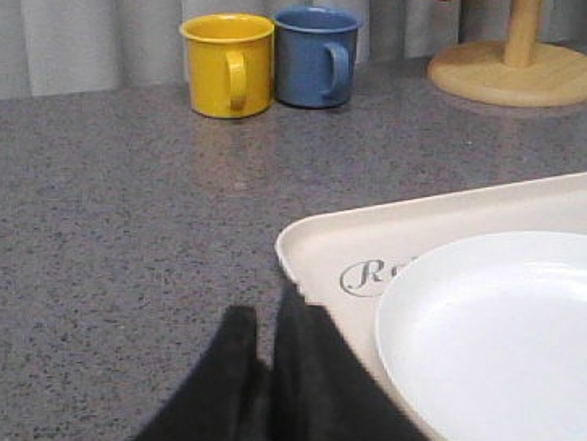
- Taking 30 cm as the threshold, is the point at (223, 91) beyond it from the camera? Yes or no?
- yes
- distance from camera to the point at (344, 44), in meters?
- around 0.619 m
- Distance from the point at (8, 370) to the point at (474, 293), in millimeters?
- around 228 mm
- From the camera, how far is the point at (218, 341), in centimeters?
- around 10.9 cm
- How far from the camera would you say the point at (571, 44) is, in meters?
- around 0.800 m
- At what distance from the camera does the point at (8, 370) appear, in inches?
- around 14.3 in
